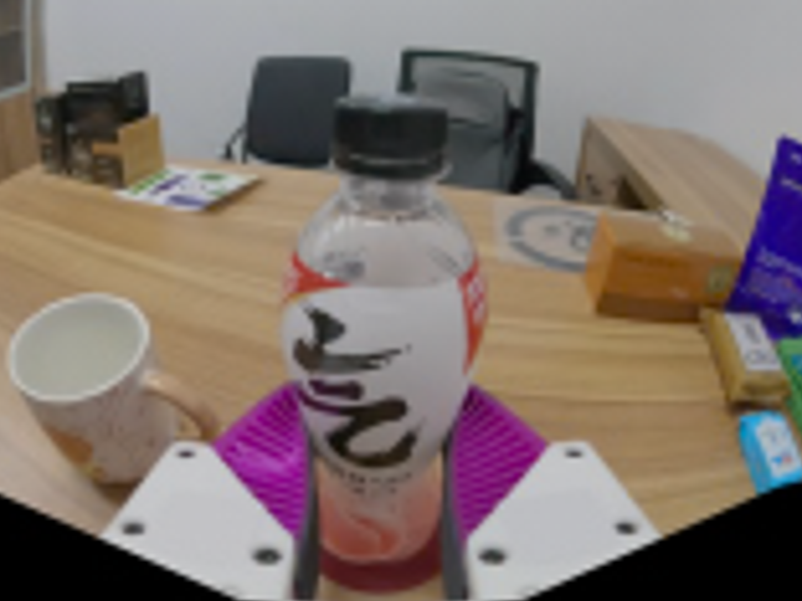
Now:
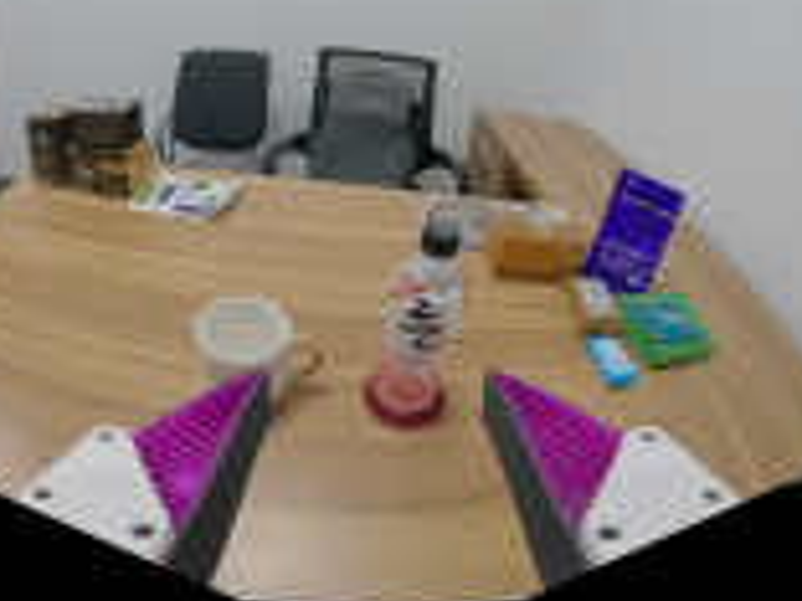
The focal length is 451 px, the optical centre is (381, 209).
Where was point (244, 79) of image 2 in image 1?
[321, 86]
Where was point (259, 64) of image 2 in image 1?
[339, 70]
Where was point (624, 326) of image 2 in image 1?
[791, 391]
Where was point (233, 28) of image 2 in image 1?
[314, 35]
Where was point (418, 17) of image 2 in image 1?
[517, 19]
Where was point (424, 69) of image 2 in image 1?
[521, 70]
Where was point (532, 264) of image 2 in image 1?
[657, 292]
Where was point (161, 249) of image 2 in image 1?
[127, 242]
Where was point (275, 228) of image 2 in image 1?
[280, 228]
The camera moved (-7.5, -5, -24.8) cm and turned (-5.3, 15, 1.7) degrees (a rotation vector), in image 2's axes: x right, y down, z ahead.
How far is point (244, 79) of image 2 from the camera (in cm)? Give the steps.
In image 1: (321, 86)
Lens distortion: too large to triangulate
Depth ≈ 159.9 cm
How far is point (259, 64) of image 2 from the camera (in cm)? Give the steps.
In image 1: (339, 70)
Lens distortion: too large to triangulate
Depth ≈ 159.4 cm
